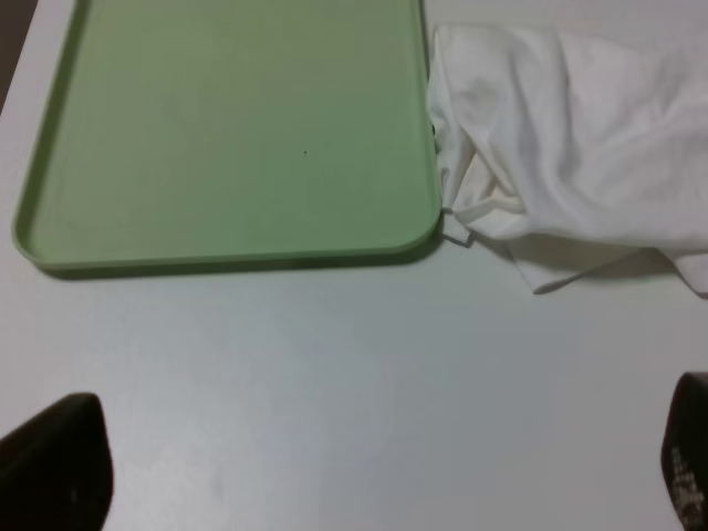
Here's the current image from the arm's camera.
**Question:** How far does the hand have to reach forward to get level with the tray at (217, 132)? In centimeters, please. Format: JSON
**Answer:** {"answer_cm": 31.5}

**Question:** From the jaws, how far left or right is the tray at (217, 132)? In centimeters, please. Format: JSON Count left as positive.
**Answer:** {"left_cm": 9.0}

